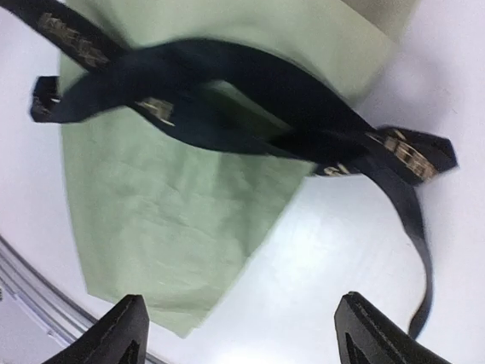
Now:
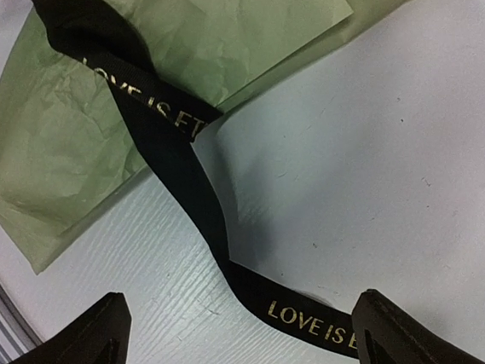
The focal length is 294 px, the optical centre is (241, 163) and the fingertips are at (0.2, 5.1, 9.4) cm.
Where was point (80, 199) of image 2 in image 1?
[211, 287]
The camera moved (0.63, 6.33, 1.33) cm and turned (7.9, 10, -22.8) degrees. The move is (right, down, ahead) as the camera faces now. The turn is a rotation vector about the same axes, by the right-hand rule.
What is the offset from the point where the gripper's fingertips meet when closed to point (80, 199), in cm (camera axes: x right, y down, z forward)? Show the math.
In image 1: (211, 287)
Lens distortion: significant, but it mostly cancels in the depth
Corrected for the turn = (211, 287) rotated by (-7.9, -10, 22.8) degrees = (94, 309)
Parallax in y = 309 - 199 = 110 px
Pixels from centre = 309 - 163 = 146 px
Depth = (focal length * move down - pixels from centre * move ahead) / parallax = (294 * 6.33 - 146 * 1.33) / 110 = (1861.02 - 194.18) / 110 = 1666.84 / 110 = 15.2 cm
Right of the camera ≈ -9.3 cm
Down from the camera ≈ 2.1 cm
From the fingertips = (right, down, depth) - fingertips = (-9.3, 2.1, 15.2) - (0.2, 5.1, 9.4) = (-9.5, -3.0, 5.8) cm
Between the fingers? no
